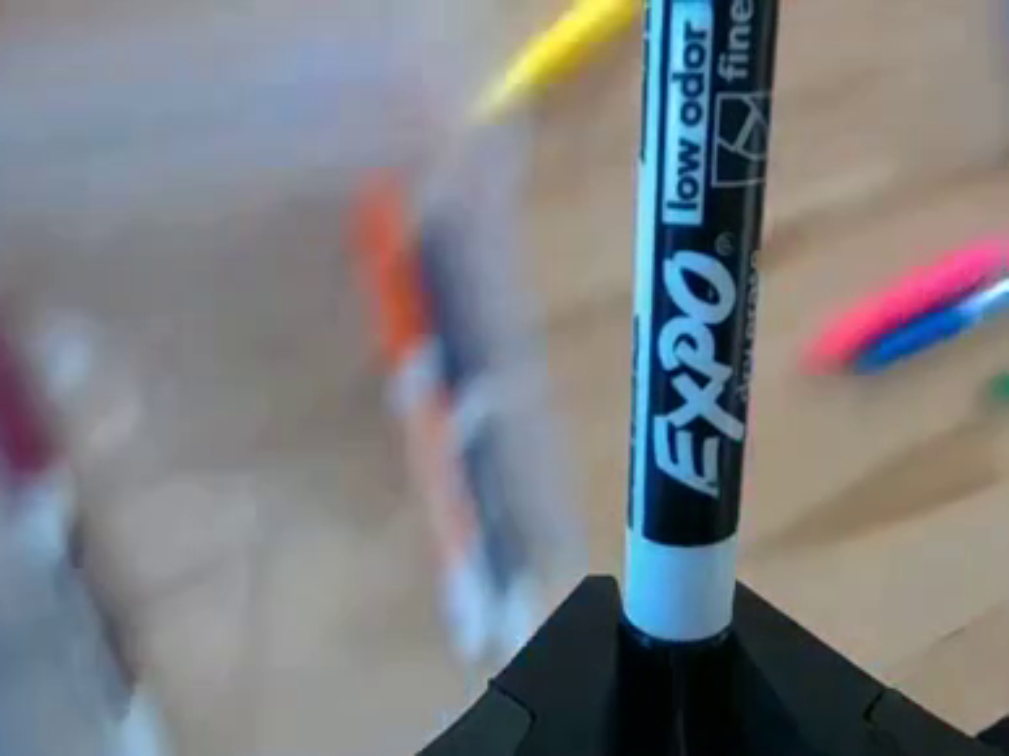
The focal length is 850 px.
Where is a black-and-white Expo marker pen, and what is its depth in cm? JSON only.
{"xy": [707, 76], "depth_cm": 6.8}
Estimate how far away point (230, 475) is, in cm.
23.7
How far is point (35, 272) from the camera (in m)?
0.21
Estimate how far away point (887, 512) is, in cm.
32.2
